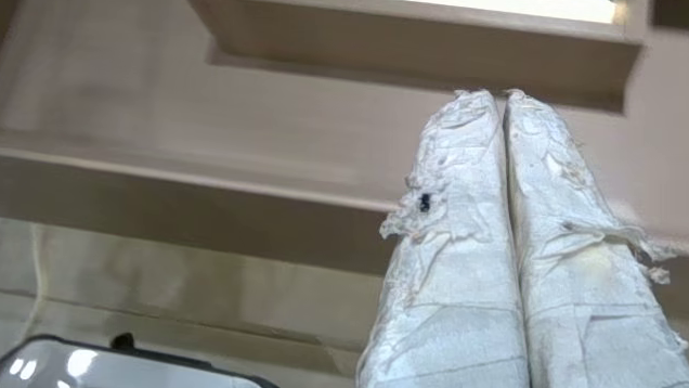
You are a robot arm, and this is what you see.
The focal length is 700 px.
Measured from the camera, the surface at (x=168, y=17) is 73.0 centimetres away.
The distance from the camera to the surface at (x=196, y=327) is 87.5 centimetres.
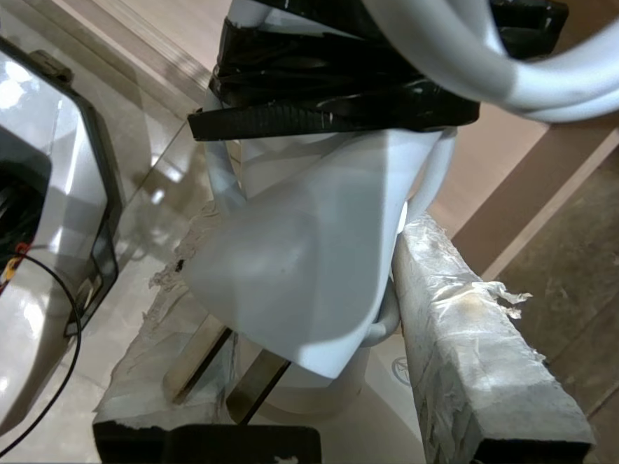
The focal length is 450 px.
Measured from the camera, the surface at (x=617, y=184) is 66.6 centimetres away.
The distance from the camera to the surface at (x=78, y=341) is 80.1 centimetres.
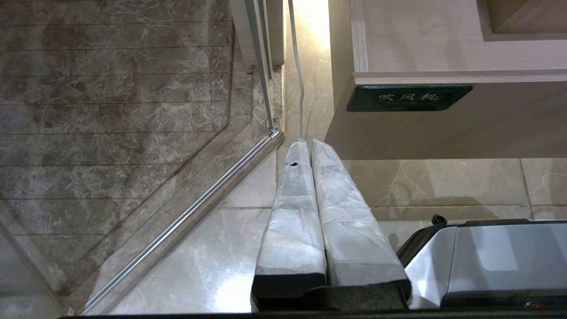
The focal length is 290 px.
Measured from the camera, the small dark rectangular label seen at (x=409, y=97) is 24.7 centimetres away.
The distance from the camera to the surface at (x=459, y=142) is 36.7 centimetres.
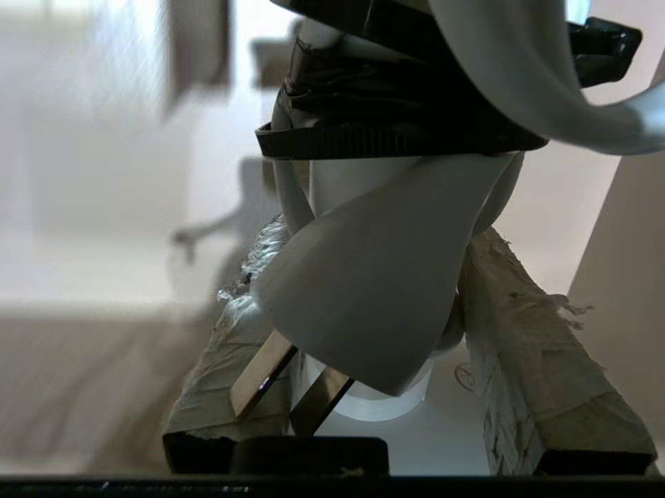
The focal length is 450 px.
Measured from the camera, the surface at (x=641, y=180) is 35.0 centimetres away.
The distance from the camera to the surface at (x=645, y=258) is 34.9 centimetres.
